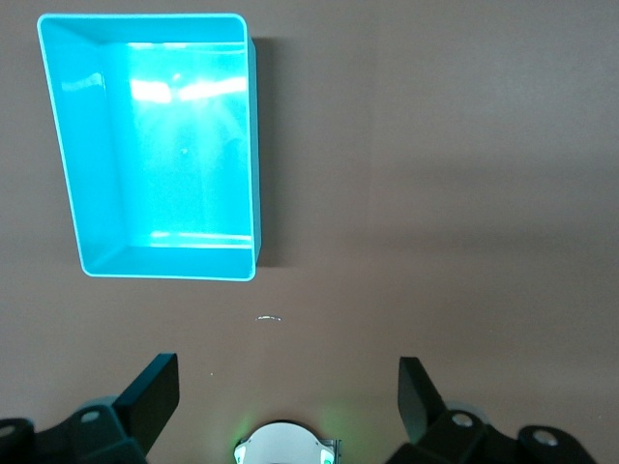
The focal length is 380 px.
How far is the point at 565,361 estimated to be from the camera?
63.7 cm

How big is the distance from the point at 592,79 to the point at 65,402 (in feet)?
3.347

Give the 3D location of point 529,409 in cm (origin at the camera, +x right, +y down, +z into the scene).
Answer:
(39.1, 31.2, 66.9)

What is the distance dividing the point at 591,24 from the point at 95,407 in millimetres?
659

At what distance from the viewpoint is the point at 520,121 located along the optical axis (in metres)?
0.526

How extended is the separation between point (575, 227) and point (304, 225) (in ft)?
1.365

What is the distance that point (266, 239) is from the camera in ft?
1.944

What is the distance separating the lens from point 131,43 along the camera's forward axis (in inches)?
20.28

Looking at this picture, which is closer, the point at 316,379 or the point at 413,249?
the point at 413,249

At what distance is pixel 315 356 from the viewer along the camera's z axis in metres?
0.652

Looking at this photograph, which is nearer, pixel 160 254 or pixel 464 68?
pixel 464 68

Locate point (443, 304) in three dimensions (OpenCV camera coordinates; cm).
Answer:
(21.5, 11.2, 61.4)

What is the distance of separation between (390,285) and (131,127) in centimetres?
46.5

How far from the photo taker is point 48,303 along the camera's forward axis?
64.2 cm

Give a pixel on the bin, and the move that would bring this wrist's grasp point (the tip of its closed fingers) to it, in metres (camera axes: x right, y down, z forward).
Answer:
[71, 183], offset (-0.303, -0.131, 0.318)

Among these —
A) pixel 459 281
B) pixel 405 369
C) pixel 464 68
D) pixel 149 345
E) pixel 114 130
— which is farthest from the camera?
pixel 149 345

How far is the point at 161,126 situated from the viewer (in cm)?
54.7

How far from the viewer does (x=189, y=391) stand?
0.685 m
